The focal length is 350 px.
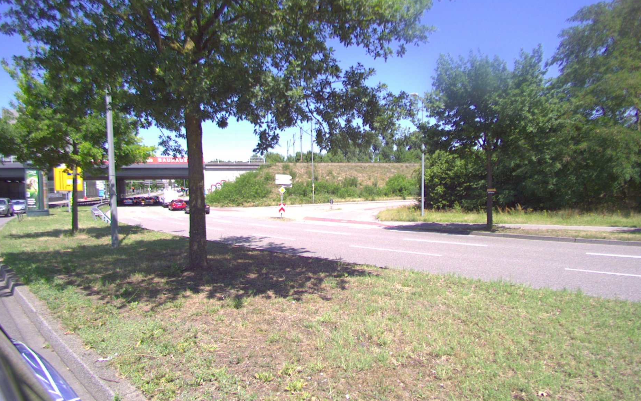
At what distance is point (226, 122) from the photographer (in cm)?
653

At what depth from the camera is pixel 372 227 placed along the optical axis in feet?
68.4

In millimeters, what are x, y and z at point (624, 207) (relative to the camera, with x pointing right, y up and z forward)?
(18400, -440, 21009)

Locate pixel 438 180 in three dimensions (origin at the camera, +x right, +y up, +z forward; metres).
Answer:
(9.61, 1.58, 28.24)

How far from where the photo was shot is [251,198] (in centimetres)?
5023

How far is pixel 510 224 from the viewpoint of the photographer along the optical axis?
1874 centimetres

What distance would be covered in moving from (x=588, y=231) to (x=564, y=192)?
9.70 meters

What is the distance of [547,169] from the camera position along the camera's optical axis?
21723 millimetres

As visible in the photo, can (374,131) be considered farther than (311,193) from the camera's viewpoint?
No

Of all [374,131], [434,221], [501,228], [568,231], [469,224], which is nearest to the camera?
[374,131]

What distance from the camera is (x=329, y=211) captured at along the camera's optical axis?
38.0 m

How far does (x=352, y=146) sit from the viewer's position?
20.0 feet

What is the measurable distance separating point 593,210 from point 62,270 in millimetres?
25441

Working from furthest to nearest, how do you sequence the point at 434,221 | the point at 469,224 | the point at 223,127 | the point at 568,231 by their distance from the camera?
the point at 434,221
the point at 469,224
the point at 568,231
the point at 223,127

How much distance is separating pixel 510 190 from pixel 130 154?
23773 millimetres

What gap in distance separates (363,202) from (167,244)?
1645 inches

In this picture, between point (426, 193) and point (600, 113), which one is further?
point (426, 193)

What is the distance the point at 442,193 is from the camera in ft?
91.2

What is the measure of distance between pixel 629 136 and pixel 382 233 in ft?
43.0

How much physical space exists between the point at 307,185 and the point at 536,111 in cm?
4218

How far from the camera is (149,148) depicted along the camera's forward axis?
13.7 m

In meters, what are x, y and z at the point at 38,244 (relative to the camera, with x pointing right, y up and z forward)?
(-9.64, -1.47, 11.76)
